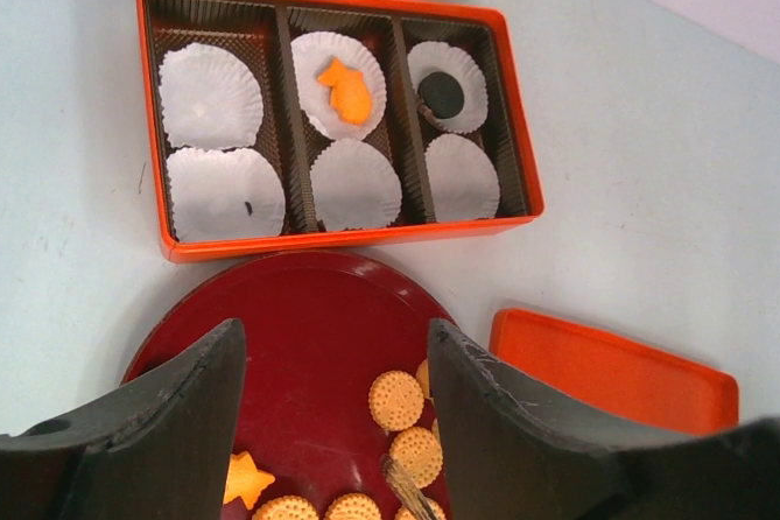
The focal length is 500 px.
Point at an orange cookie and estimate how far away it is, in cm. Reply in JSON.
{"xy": [349, 91], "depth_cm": 43.8}
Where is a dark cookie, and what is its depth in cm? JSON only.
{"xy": [441, 93], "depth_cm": 47.5}
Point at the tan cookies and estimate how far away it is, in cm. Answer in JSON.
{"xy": [395, 399], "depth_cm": 41.1}
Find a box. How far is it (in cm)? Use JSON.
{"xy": [345, 238], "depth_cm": 37.9}
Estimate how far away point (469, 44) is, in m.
0.483
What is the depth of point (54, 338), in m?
0.346
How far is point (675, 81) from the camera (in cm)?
61.8
